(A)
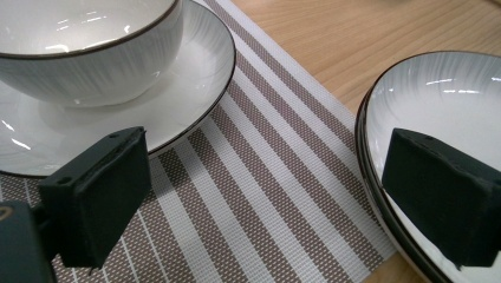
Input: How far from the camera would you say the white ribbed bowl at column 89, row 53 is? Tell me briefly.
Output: About 11.2 centimetres from the camera.
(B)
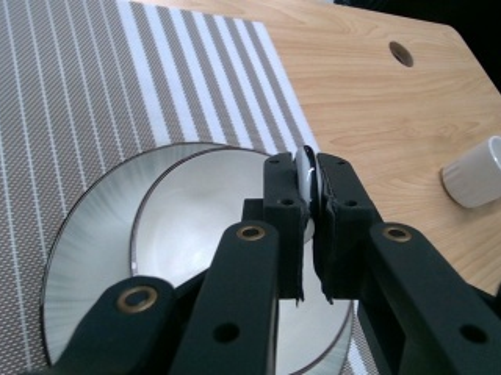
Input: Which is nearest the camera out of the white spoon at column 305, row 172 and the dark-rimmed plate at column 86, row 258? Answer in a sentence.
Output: It looks like the white spoon is nearer.
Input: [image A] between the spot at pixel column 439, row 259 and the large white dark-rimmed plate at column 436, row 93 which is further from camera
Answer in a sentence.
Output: It would be the large white dark-rimmed plate at column 436, row 93.
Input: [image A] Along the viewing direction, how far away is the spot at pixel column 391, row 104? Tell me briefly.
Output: 17.1 centimetres from the camera.
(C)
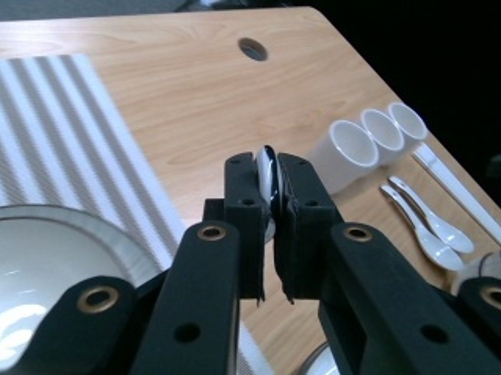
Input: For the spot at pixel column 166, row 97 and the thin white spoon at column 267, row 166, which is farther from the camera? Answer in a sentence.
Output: It would be the spot at pixel column 166, row 97.
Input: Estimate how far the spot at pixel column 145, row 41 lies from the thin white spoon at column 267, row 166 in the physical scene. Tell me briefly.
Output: Roughly 37.6 centimetres.
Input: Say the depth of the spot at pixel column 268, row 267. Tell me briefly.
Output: Close to 32.0 centimetres.
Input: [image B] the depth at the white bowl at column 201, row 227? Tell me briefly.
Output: Approximately 23.0 centimetres.
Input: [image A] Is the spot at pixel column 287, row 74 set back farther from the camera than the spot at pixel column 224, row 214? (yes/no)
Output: Yes
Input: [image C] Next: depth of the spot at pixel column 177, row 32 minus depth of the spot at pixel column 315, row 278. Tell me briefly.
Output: By about 35.3 centimetres.
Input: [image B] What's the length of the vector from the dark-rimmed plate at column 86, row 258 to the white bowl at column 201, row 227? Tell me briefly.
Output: About 7.0 centimetres apart.
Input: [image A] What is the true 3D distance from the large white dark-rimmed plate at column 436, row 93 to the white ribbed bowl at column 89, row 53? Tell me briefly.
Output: Approximately 21.9 centimetres.
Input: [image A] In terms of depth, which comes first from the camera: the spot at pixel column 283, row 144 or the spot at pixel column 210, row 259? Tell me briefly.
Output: Closer: the spot at pixel column 210, row 259
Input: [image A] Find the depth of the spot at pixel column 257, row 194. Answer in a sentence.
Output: It's about 15.5 centimetres away.
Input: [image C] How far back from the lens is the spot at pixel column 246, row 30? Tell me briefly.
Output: Roughly 51.8 centimetres.
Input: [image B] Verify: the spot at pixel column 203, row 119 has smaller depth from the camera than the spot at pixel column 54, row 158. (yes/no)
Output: No
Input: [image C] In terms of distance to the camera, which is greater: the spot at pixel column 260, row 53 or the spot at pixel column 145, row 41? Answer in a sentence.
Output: I think the spot at pixel column 260, row 53.
